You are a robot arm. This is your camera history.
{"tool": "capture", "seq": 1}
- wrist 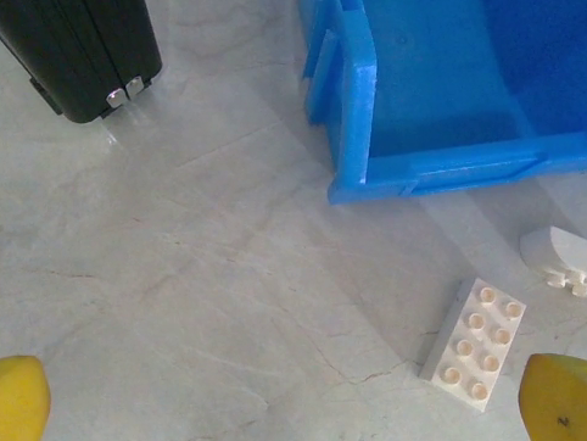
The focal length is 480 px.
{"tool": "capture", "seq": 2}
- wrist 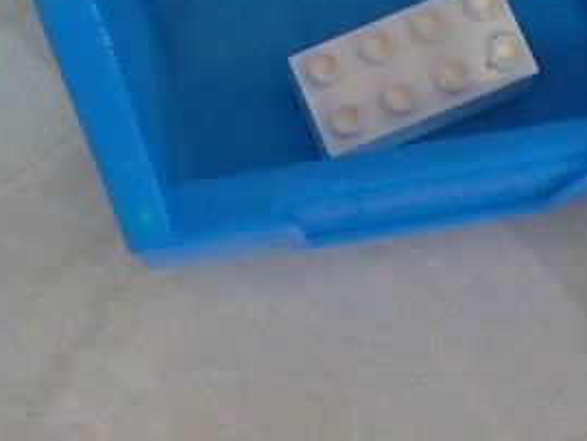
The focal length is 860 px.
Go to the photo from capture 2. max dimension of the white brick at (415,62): 0.064 m
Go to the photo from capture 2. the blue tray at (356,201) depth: 0.205 m
